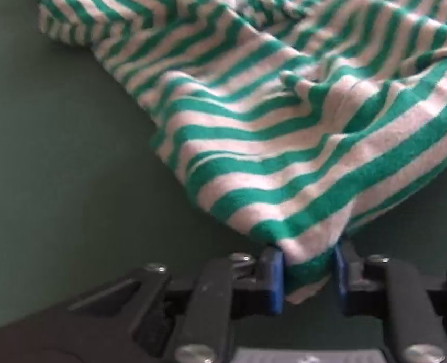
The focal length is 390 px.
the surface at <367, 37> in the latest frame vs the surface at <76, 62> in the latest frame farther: The surface at <76, 62> in the latest frame.
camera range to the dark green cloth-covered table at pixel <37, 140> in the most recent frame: 281 millimeters.
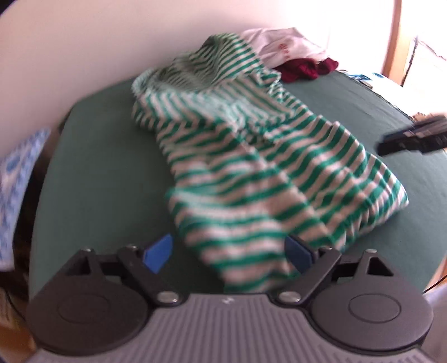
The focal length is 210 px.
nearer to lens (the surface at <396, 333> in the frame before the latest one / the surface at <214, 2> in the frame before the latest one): The surface at <396, 333> in the frame before the latest one.
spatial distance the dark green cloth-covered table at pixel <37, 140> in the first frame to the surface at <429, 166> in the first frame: 270 millimeters.
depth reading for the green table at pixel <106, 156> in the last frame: 282 millimeters.
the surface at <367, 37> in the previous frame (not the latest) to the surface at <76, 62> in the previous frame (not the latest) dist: 241 millimeters.
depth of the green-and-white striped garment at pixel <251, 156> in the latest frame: 227 millimeters.
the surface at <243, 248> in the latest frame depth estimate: 156 millimeters.
